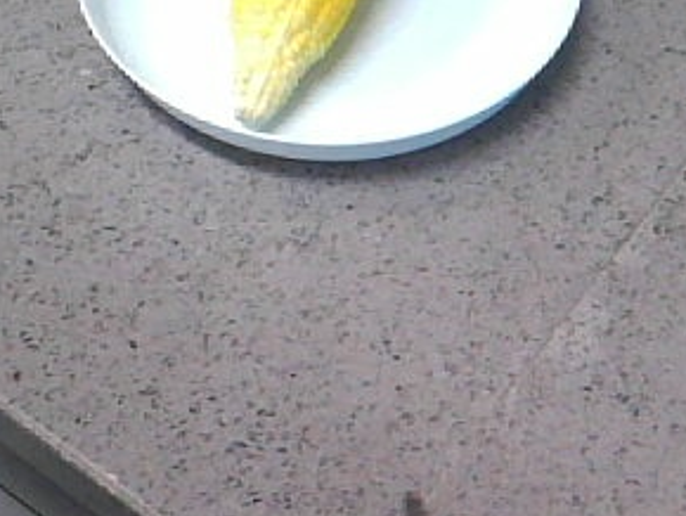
Q1. Depth of the surface at <162, 327> from the viewer in meters? Just the number.
A1. 0.363

Q2. How far is the surface at <204, 147> beyond the surface at <15, 391> as seen from the camera in meters? Just the number.
A2. 0.054

Q3. How far is the surface at <263, 190> from me, looking through this camera in meters? Just the number.
A3. 0.394

Q4. How far back from the lens is the surface at <214, 235> in meters? Just the number.
A4. 0.384

Q5. What's the depth of the surface at <500, 171> in this frame in meters? Just the number.
A5. 0.399

